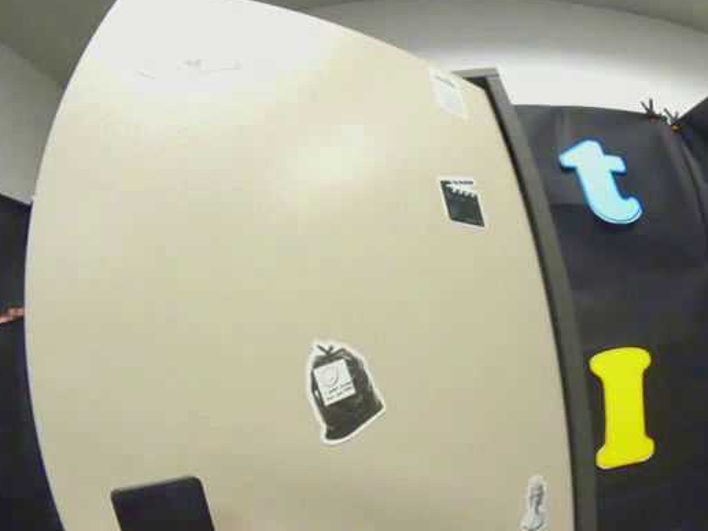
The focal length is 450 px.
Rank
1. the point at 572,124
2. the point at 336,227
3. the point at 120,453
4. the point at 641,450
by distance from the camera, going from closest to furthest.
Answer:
the point at 120,453, the point at 336,227, the point at 641,450, the point at 572,124

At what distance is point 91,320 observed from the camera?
150 millimetres

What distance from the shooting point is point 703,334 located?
2.735 ft

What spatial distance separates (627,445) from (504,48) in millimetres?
1386

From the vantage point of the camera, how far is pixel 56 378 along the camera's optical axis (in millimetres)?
133

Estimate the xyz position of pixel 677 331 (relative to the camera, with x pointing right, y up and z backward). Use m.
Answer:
(0.784, -0.134, -0.848)

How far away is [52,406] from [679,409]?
1.155m

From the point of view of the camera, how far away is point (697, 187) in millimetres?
959

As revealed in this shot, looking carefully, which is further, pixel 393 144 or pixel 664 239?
pixel 664 239

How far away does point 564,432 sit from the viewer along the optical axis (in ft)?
1.010

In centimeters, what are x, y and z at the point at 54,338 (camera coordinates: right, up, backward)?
(-11.6, -2.3, -13.8)

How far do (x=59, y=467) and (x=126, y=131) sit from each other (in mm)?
169

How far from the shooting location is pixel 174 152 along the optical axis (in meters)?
0.198

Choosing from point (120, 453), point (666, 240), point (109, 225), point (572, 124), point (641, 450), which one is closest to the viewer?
point (120, 453)

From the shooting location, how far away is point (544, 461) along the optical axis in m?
0.281

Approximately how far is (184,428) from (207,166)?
5.47 inches

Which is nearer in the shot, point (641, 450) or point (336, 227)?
point (336, 227)

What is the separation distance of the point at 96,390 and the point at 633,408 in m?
1.045

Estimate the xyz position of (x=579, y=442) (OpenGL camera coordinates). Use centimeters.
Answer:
(19.2, -16.1, -30.4)

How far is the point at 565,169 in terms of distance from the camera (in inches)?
40.14

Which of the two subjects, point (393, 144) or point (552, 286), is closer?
point (393, 144)

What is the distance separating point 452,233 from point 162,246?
192 millimetres

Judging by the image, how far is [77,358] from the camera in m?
0.141
